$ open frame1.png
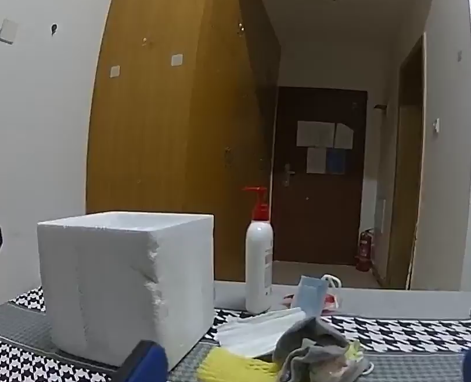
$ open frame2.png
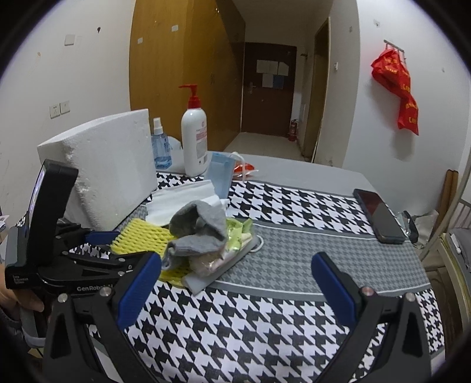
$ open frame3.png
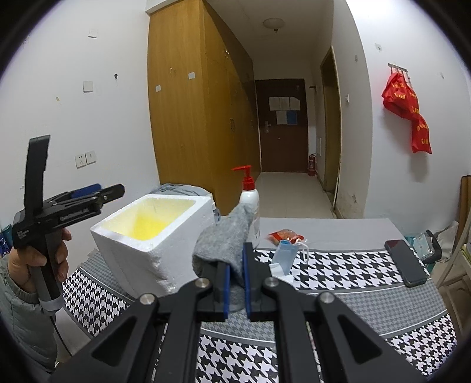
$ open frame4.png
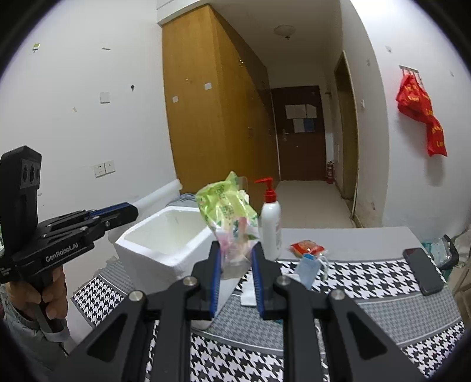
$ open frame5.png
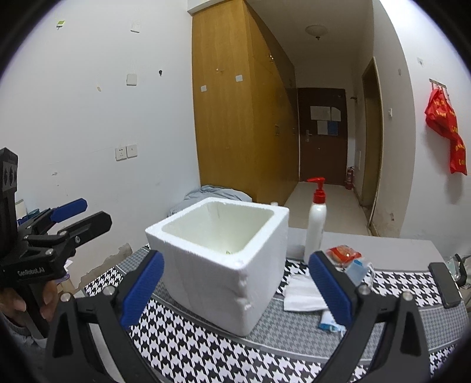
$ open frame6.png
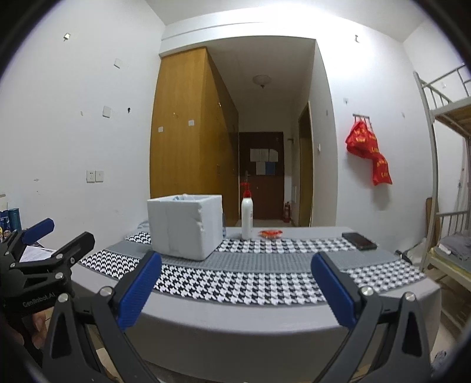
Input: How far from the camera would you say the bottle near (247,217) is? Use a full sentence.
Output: The bottle near (247,217) appears at a camera distance of 616 millimetres.
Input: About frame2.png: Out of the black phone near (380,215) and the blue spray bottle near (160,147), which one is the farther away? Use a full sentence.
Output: Out of the black phone near (380,215) and the blue spray bottle near (160,147), the one further from the camera is the blue spray bottle.
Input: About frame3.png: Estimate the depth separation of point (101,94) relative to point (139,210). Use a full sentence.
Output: Relative to point (139,210), point (101,94) is further back by 515 millimetres.
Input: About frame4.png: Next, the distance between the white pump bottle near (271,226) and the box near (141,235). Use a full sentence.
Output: The white pump bottle near (271,226) and the box near (141,235) are 270 millimetres apart.
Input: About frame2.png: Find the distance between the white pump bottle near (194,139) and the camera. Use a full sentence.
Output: The camera sees the white pump bottle near (194,139) at a depth of 337 millimetres.
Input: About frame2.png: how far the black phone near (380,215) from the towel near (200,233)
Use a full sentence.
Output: Measured point to point, the black phone near (380,215) and the towel near (200,233) are 331 millimetres apart.
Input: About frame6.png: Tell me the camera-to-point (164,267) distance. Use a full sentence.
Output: Point (164,267) has a depth from the camera of 400 millimetres.
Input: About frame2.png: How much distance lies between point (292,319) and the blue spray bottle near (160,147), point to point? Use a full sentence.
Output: The distance of point (292,319) from the blue spray bottle near (160,147) is about 422 millimetres.
